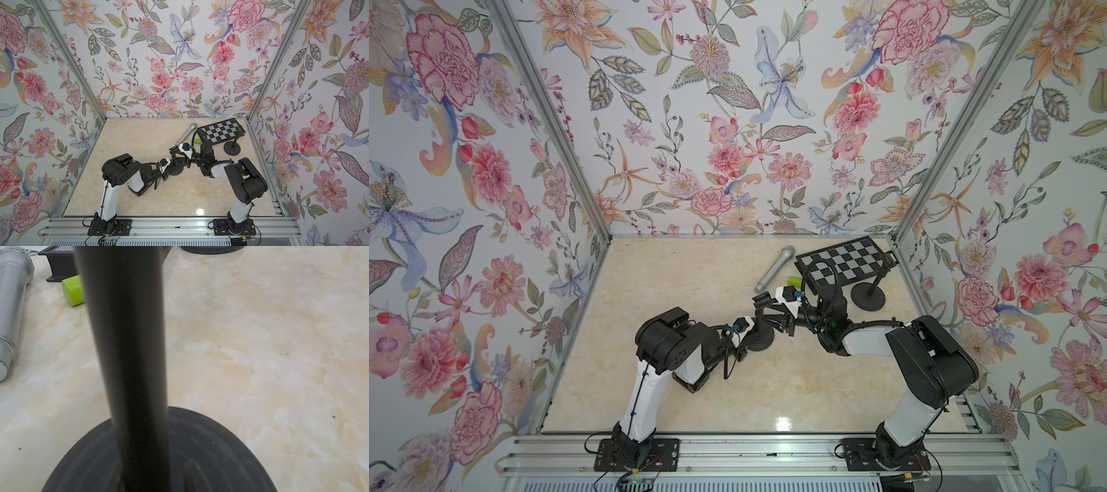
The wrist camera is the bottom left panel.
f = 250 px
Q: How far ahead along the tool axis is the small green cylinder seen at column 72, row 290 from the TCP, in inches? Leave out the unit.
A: 8.4
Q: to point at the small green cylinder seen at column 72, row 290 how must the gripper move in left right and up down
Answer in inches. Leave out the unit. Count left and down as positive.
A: (3.8, -0.2)
